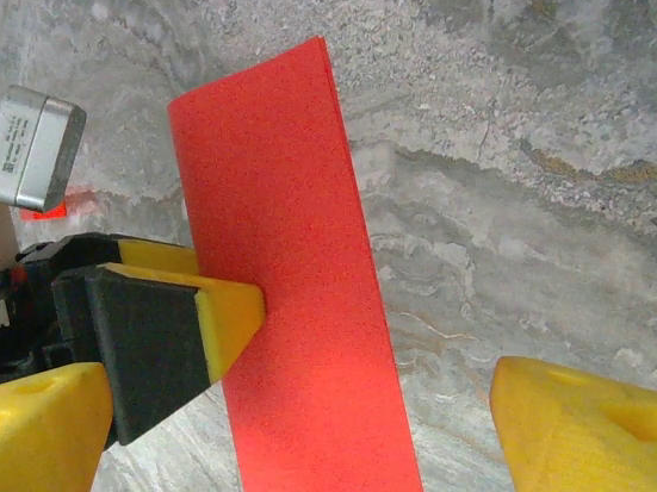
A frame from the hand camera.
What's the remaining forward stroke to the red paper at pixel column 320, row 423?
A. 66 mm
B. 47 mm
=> A.
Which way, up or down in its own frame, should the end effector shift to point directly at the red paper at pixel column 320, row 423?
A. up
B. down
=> B.
